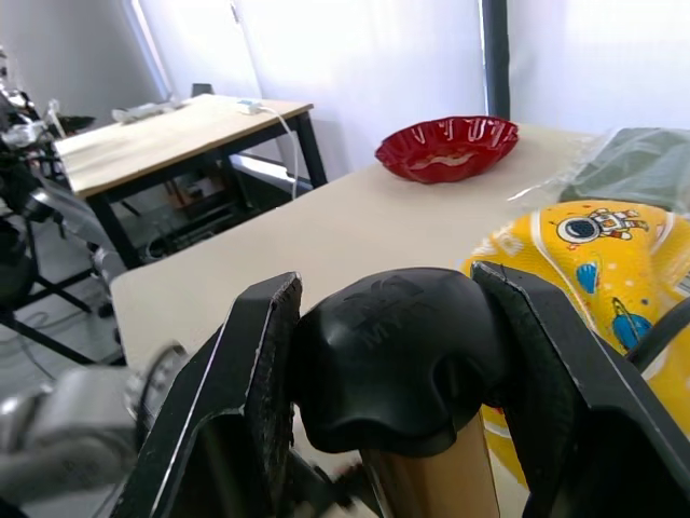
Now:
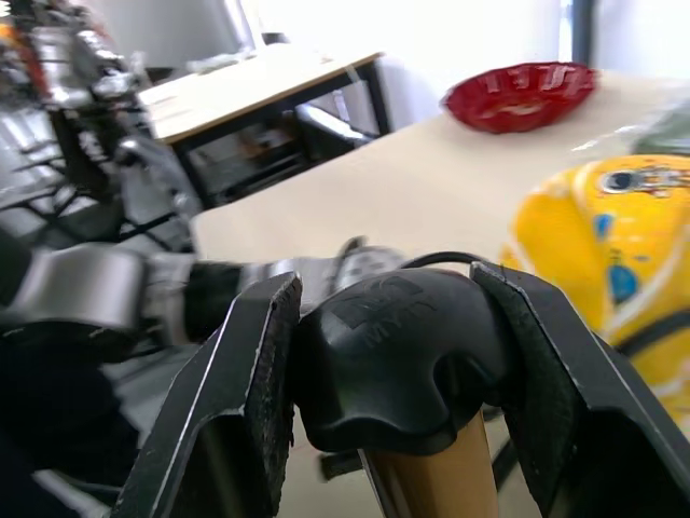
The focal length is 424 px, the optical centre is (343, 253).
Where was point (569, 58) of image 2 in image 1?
[488, 114]
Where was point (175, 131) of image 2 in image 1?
[96, 182]
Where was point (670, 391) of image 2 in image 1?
hidden
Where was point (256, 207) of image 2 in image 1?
[187, 263]
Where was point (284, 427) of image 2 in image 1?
on the gripper
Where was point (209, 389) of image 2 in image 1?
on the gripper
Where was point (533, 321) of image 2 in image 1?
on the gripper
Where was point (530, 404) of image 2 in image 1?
on the gripper
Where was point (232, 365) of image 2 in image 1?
on the gripper
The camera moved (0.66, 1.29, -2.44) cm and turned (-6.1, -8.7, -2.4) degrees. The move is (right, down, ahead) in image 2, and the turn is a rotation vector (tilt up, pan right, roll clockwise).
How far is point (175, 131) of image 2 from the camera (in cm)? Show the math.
Same point in image 1: (96, 182)
Lens distortion: small
Corrected for the turn = (96, 182) rotated by (6.1, 8.7, 2.4) degrees = (175, 133)
Parallax in y = 133 - 131 = 2 px, too small to triangulate
Depth by eye: about 125.4 cm
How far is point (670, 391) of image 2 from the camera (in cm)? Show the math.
Same point in image 1: hidden, so can't triangulate
Depth by eye: about 18.9 cm
